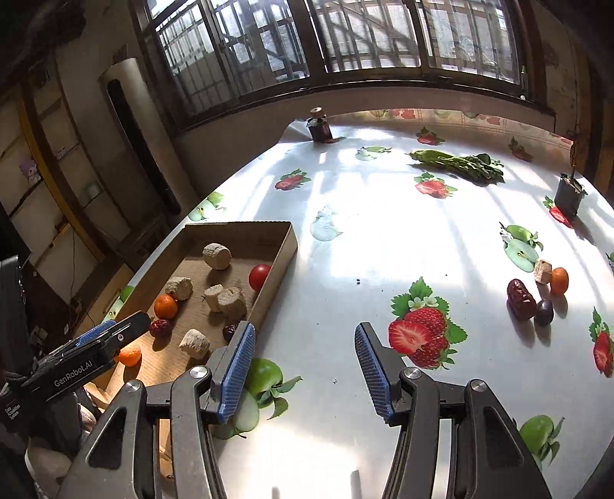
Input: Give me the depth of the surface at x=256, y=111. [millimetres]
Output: The surface at x=256, y=111 sits about 1224 mm away.
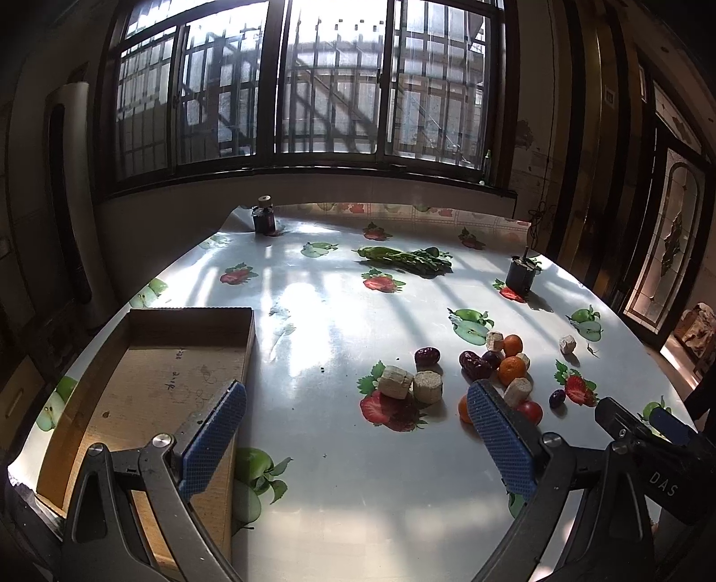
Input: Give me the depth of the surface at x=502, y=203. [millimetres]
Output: The surface at x=502, y=203 sits about 1281 mm away.
